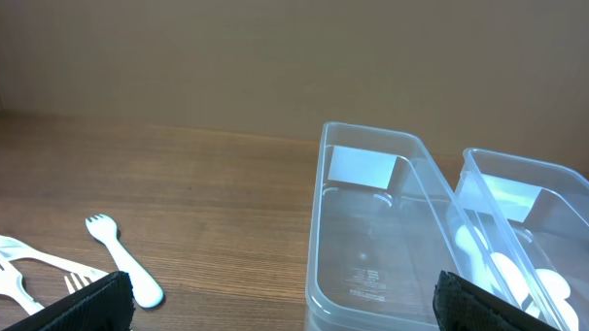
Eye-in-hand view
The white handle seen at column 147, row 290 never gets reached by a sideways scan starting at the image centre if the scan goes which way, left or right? right
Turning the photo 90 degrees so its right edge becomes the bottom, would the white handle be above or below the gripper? above
